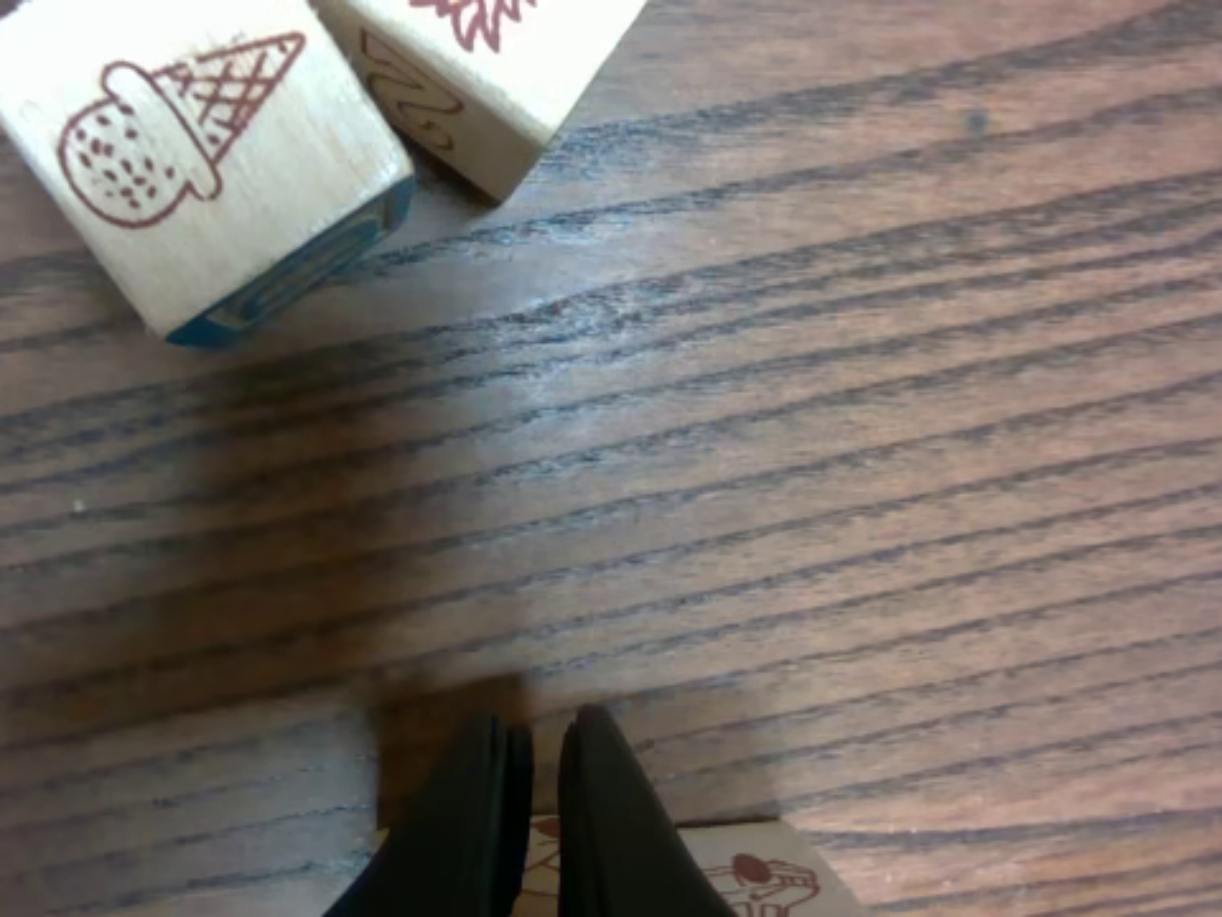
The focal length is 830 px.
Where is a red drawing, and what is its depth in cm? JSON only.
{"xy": [146, 141], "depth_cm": 7.5}
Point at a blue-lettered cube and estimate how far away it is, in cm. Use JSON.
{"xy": [187, 113], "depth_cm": 7.5}
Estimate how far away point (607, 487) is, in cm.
11.6
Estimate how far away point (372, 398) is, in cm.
11.0
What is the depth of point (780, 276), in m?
0.116
